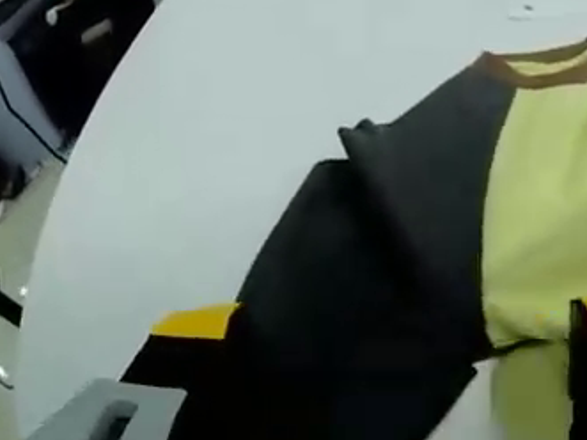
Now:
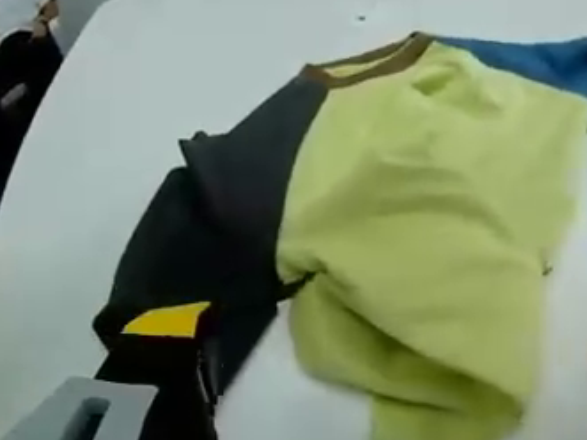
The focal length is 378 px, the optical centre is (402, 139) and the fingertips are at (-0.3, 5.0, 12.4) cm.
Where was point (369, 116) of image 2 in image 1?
[571, 133]
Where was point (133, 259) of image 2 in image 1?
[273, 268]
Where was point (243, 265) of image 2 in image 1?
[434, 303]
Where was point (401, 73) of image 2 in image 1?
out of view
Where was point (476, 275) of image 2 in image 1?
out of view
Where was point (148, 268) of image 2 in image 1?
[293, 284]
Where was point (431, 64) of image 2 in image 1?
out of view
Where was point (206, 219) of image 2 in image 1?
[383, 234]
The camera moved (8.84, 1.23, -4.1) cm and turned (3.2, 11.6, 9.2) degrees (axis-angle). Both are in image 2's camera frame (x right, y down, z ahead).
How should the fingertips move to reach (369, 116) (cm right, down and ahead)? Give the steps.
Same point in image 1: (571, 133)
Lens distortion: too large to triangulate
Depth ≈ 30.1 cm
Right of the camera = (x - centre x) · depth / focal length = (369 - 402) · 30.1 / 378 = -2.6 cm
Down from the camera = (y - centre y) · depth / focal length = (116 - 139) · 30.1 / 378 = -1.8 cm
Offset = (right, down, depth) - fingertips = (-2.6, -1.8, 30.1) - (-0.3, 5.0, 12.4) = (-2.3, -6.8, 17.7) cm
Would closing now pinch that exact spot? no
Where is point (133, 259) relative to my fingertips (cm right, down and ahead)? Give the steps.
Same point in image 1: (273, 268)
Lens distortion: too large to triangulate
Depth ≈ 18.8 cm
Right of the camera ≈ -17.3 cm
Down from the camera ≈ 7.7 cm
Offset = (right, down, depth) - fingertips = (-17.3, 7.7, 18.8) - (-0.3, 5.0, 12.4) = (-17.0, 2.7, 6.4) cm
Would closing now pinch that exact spot? no
